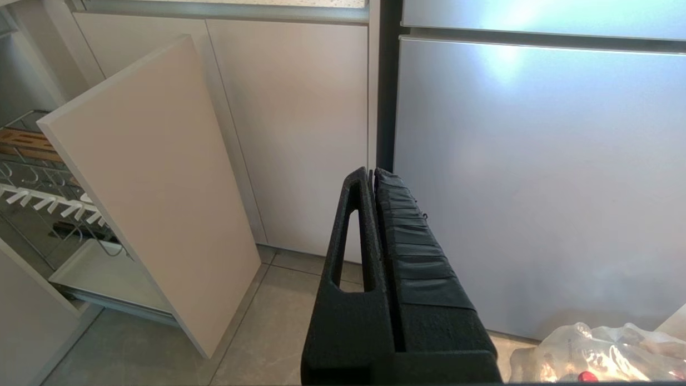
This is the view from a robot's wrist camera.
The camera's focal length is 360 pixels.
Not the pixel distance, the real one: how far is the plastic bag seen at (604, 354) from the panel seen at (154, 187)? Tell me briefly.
About 916 mm.
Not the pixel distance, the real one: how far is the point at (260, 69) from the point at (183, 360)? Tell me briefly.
About 753 mm.
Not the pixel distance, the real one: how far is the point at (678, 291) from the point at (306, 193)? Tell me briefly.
About 781 mm.
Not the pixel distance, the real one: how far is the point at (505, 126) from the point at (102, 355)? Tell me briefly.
About 1103 mm.
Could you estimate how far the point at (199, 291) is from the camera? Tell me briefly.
That's 764 mm.
